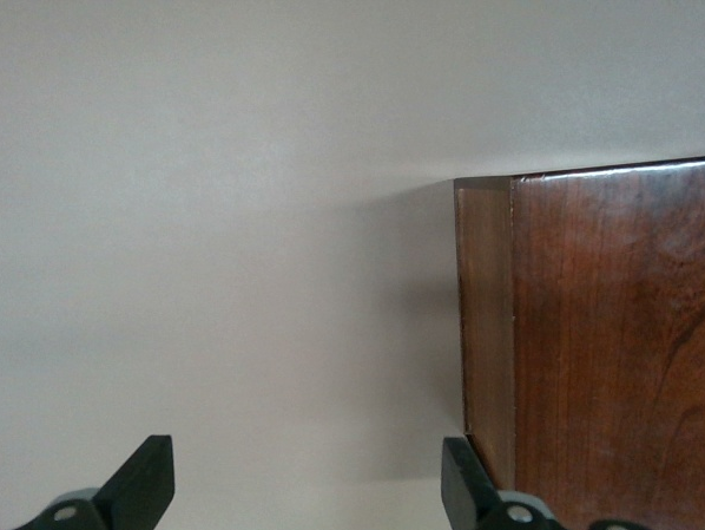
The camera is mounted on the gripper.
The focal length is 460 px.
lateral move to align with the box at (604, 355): right: 9.1 inches
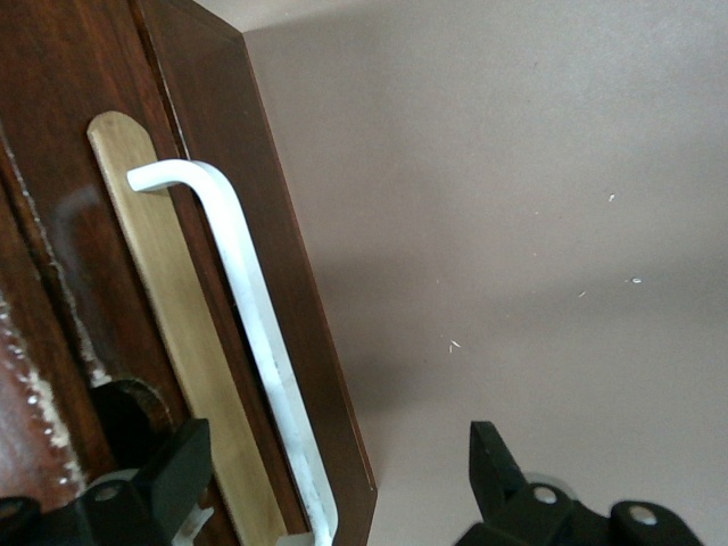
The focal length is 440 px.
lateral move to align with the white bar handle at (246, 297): left: 1.2 inches
